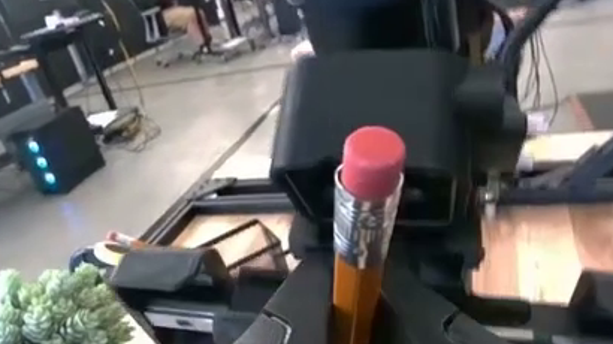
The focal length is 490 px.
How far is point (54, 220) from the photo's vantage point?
2.921 meters

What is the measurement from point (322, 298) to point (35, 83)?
416.5 centimetres

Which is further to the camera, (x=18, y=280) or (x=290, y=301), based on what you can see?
(x=18, y=280)

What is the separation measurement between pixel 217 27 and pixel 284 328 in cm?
578.3

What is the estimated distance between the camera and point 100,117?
408.3cm

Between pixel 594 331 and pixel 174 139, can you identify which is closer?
pixel 594 331

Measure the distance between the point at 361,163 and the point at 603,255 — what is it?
48.4 cm

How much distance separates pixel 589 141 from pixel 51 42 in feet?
12.902

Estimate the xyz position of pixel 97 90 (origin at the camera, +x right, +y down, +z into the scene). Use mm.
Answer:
(-1995, -776, 4684)

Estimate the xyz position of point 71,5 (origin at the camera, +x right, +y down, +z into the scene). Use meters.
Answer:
(-1.959, -1.385, 4.092)

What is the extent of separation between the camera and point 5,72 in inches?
128.63

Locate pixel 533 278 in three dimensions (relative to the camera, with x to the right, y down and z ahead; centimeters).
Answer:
(21.5, 10.1, 45.1)

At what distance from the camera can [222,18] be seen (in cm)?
549.0

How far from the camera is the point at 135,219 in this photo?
2.686 metres

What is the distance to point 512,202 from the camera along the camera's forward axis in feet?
1.839

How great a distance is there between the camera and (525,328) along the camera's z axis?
0.446ft

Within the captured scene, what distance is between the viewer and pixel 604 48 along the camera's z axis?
3243 mm

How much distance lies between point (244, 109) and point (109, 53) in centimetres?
145.7

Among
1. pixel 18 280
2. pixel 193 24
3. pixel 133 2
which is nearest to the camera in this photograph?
pixel 18 280

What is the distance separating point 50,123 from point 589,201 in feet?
10.932

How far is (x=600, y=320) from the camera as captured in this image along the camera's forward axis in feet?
0.417

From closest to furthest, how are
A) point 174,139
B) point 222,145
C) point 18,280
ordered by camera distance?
point 18,280 < point 222,145 < point 174,139

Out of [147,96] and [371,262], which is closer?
[371,262]
